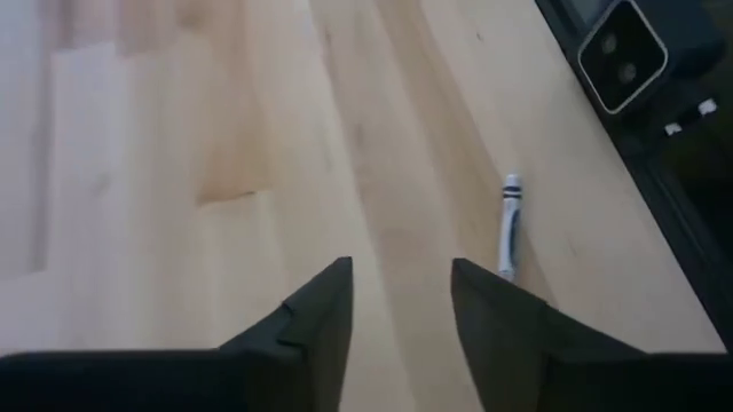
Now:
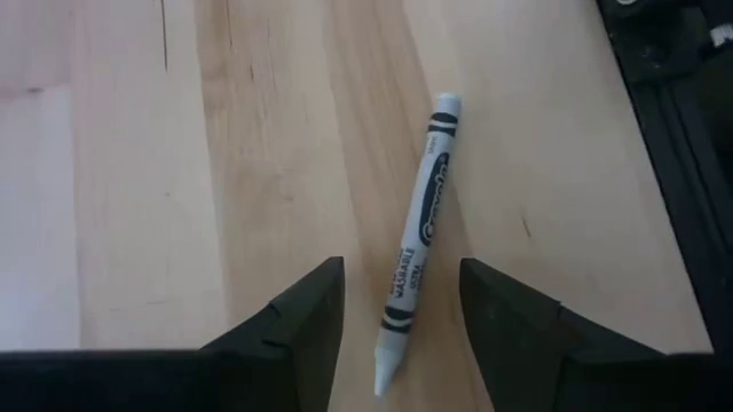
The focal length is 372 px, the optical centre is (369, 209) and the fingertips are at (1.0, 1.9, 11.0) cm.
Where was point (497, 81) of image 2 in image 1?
[541, 163]
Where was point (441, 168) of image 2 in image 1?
[516, 219]
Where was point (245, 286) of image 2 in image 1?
[402, 308]
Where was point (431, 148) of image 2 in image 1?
[508, 207]
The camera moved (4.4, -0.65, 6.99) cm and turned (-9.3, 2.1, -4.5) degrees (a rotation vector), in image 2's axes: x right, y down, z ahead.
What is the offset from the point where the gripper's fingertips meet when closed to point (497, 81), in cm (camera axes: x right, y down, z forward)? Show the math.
Match in image 1: (541, 163)
Lens distortion: small
With the camera's turn undone = (541, 163) rotated by (9.3, -2.1, 4.5) degrees = (535, 115)
Parallax in x = 535 - 497 = 38 px
Pixels from centre = 535 - 369 = 166 px
Depth = (focal length * move right - pixels from centre * move ahead) / parallax = (372 * 4.4 - 166 * 6.99) / 38 = (1636.8 - 1160.34) / 38 = 476.46 / 38 = 12.5 cm
Right of the camera = (x - centre x) * depth / focal length = (497 - 369) * 12.5 / 372 = 4.3 cm
Down from the camera = (y - centre y) * depth / focal length = (81 - 209) * 12.5 / 372 = -4.3 cm
From the fingertips = (right, down, depth) - fingertips = (4.3, -4.3, 12.5) - (1.0, 1.9, 11.0) = (3.3, -6.2, 1.5) cm
Would closing now pinch that exact spot? no
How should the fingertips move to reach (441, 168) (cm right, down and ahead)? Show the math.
Match in image 1: (516, 219)
Lens distortion: small
With the camera's turn undone = (516, 219) rotated by (9.3, -2.1, 4.5) degrees = (502, 170)
Parallax in x = 502 - 441 = 61 px
Pixels from centre = 502 - 369 = 133 px
Depth = (focal length * move right - pixels from centre * move ahead) / parallax = (372 * 4.4 - 133 * 6.99) / 61 = (1636.8 - 929.67) / 61 = 707.13 / 61 = 11.6 cm
Right of the camera = (x - centre x) * depth / focal length = (441 - 369) * 11.6 / 372 = 2.2 cm
Down from the camera = (y - centre y) * depth / focal length = (168 - 209) * 11.6 / 372 = -1.3 cm
From the fingertips = (right, down, depth) - fingertips = (2.2, -1.3, 11.6) - (1.0, 1.9, 11.0) = (1.2, -3.2, 0.6) cm
Would closing now pinch that exact spot? no
